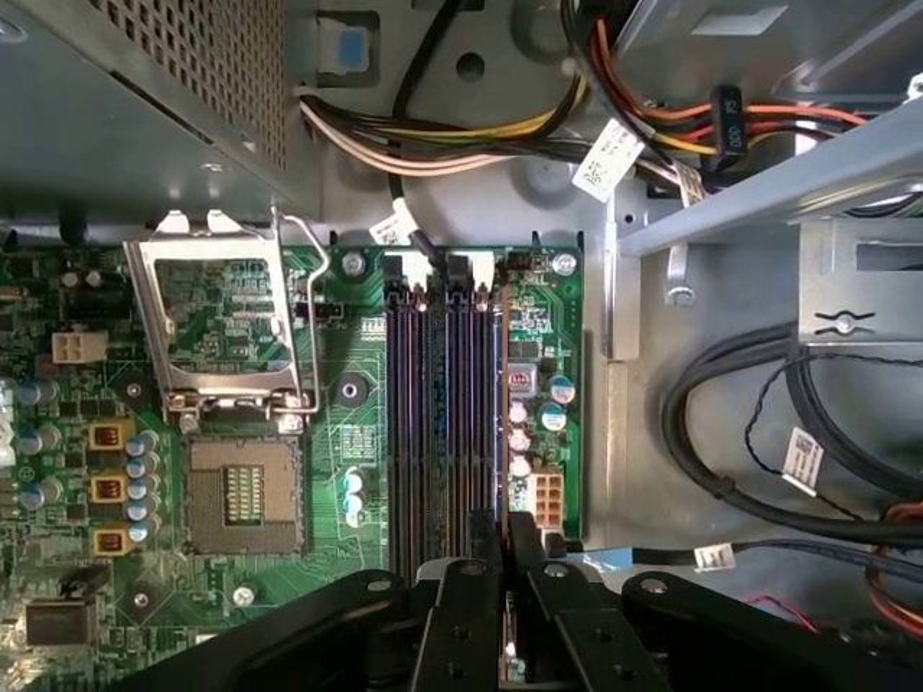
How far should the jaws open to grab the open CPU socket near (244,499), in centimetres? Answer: 3.9 cm
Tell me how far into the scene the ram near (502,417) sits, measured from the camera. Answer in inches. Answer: 7.4 in
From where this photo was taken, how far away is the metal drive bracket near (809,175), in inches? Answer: 3.6 in
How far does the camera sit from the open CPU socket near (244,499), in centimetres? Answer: 19.8 cm
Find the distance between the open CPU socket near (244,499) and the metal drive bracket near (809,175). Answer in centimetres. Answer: 18.8 cm
